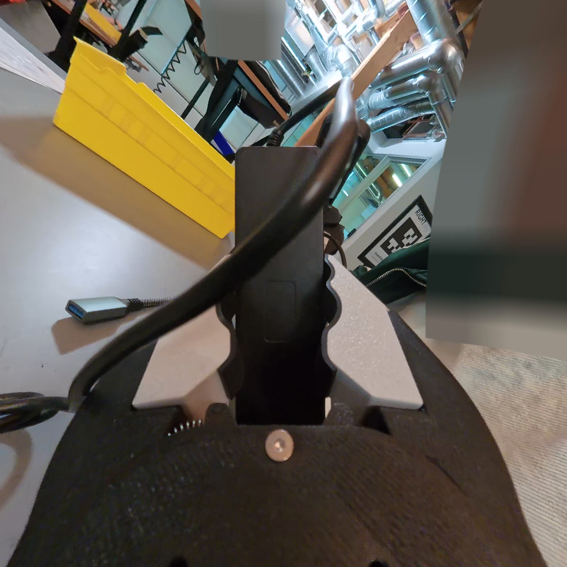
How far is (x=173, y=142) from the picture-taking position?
0.342 m

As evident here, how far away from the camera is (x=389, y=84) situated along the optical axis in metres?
2.769

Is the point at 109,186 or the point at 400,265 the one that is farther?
the point at 400,265

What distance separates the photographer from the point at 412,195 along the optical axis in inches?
118.81

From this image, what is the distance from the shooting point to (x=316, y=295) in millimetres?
117

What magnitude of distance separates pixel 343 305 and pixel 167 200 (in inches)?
15.49

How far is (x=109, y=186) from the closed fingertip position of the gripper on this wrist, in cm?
28.6

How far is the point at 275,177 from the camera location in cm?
11.3

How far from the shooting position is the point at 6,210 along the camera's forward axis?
170 mm

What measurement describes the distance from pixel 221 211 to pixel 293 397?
367mm

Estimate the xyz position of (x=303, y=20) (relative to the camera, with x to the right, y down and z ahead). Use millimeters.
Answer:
(308, -4014, 3627)

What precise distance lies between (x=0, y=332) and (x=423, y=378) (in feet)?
0.618

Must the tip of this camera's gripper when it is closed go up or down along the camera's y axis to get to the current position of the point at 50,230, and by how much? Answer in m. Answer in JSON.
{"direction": "up", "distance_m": 0.027}

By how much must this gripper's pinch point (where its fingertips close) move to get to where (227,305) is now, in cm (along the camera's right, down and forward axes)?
(-2.4, 2.4, -5.2)

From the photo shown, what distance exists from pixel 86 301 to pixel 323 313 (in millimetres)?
149

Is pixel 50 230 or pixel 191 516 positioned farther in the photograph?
pixel 50 230

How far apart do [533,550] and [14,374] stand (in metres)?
0.183

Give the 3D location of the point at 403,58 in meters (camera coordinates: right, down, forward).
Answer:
(1.164, -2.186, 2.312)

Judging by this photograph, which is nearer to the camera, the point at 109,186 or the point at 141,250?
the point at 141,250

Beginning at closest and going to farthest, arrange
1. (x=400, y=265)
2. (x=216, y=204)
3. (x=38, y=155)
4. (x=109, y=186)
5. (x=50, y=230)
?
1. (x=50, y=230)
2. (x=38, y=155)
3. (x=109, y=186)
4. (x=400, y=265)
5. (x=216, y=204)

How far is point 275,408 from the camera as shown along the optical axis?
0.116 meters

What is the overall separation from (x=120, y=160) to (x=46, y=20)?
3124 mm

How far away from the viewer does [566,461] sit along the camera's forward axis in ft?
0.514

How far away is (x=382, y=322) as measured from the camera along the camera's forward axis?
88mm

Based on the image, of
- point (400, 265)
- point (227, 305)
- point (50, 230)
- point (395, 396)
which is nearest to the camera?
point (395, 396)

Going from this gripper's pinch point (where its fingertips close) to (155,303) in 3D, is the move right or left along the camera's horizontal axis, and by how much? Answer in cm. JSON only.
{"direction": "left", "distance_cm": 11.1}

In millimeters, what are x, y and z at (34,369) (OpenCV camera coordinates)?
(-123, 42, 117)
